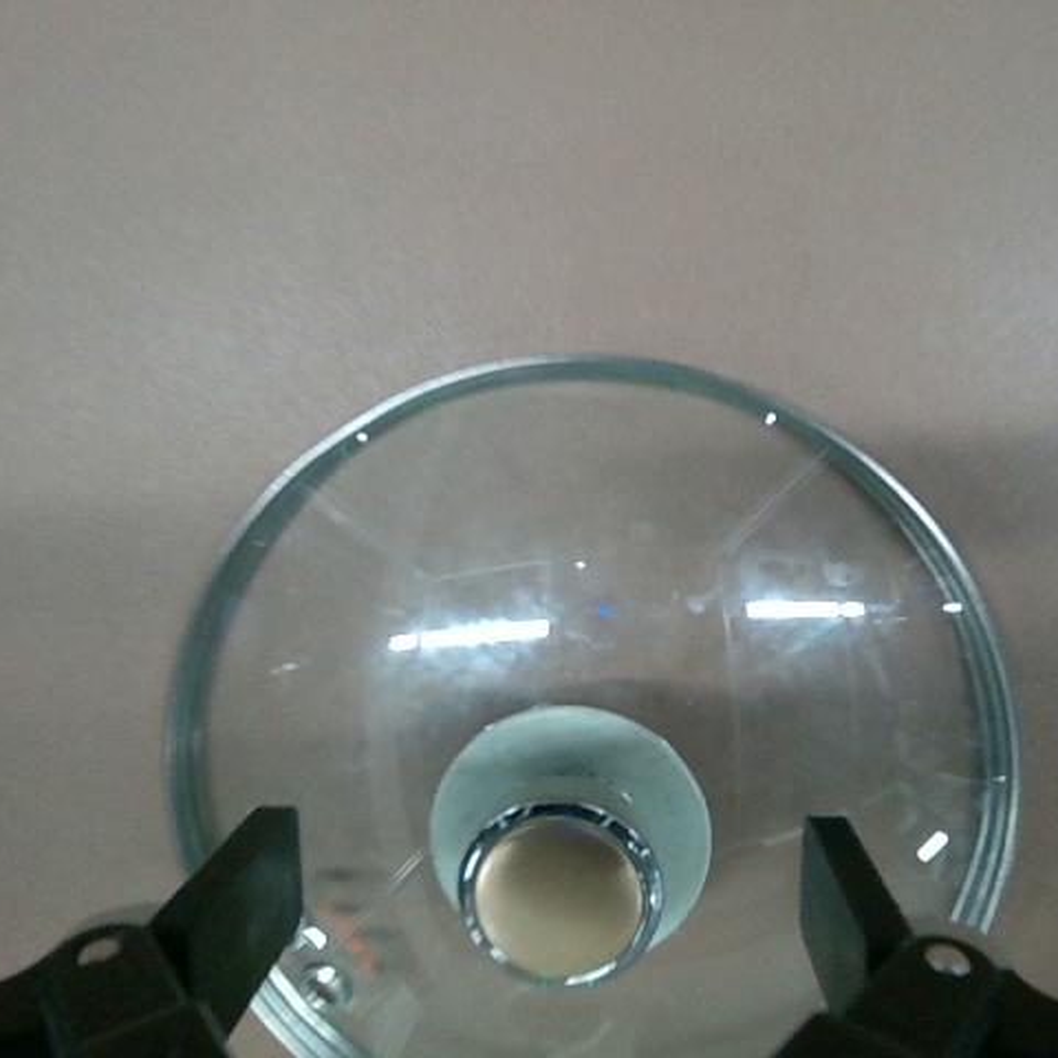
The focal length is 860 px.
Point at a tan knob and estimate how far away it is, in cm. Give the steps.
Pixel: (563, 891)
Opposite edges: (513, 831), (603, 967)
Size in the image = sqrt((603 - 513)^2 + (967 - 831)^2) = 163 px
Actual size: about 3.5 cm
Depth = focal length * actual size / size in the image = 860 * 3.5 / 163 = 18.5 cm
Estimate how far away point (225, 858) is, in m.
0.13
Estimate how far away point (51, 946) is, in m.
0.27
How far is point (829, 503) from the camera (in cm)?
23.8
